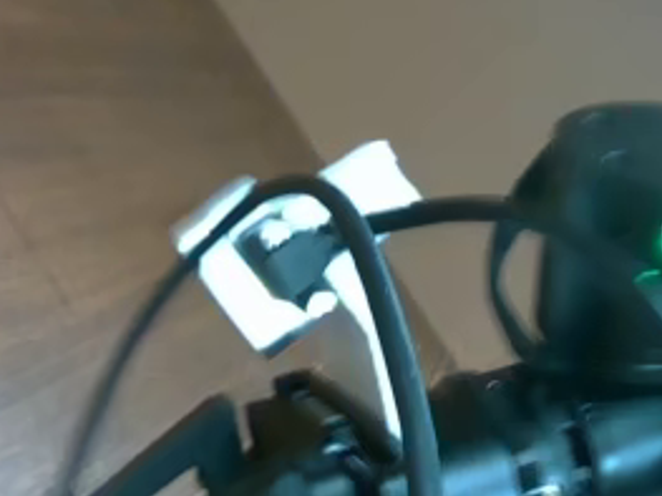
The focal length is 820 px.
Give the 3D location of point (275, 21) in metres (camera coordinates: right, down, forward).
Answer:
(-0.054, -0.232, 0.878)

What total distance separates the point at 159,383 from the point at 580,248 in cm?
34.8

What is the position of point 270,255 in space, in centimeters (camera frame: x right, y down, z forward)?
(-1.3, 0.2, 19.2)

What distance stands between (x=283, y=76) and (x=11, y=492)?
1.950 feet

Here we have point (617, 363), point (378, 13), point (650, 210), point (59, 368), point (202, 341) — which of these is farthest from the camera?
point (378, 13)

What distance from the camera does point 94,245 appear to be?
1.700ft

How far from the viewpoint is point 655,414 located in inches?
8.63

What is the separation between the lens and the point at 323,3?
33.68 inches

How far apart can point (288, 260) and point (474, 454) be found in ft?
0.231

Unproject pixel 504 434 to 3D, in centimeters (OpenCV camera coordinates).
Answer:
(4.7, 5.0, 21.2)

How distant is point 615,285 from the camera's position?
0.196 metres

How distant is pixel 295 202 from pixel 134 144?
1.482 feet

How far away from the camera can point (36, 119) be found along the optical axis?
545 mm

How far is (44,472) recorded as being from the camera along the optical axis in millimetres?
396

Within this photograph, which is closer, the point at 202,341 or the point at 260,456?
the point at 260,456

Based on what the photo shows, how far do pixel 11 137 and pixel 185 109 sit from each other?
0.694ft

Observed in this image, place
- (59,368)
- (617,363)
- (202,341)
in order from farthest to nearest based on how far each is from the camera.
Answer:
(202,341)
(59,368)
(617,363)

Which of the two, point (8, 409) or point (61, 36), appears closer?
point (8, 409)

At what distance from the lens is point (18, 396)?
16.12 inches

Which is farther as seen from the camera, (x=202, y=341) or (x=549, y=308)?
(x=202, y=341)

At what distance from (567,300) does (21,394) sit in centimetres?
29.8

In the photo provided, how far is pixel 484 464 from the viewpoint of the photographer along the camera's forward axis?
20.6 centimetres

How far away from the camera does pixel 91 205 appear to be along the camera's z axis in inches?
21.20
